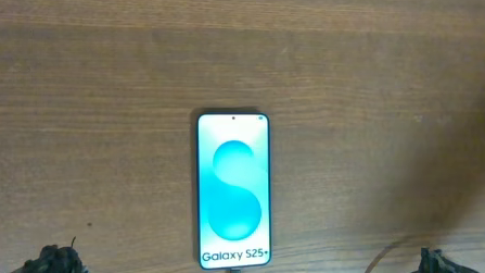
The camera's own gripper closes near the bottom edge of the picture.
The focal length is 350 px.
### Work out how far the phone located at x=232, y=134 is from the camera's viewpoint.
~36.2 centimeters.

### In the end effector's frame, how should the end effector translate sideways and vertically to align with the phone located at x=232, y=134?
2.4 centimeters to the left and 7.7 centimeters down.

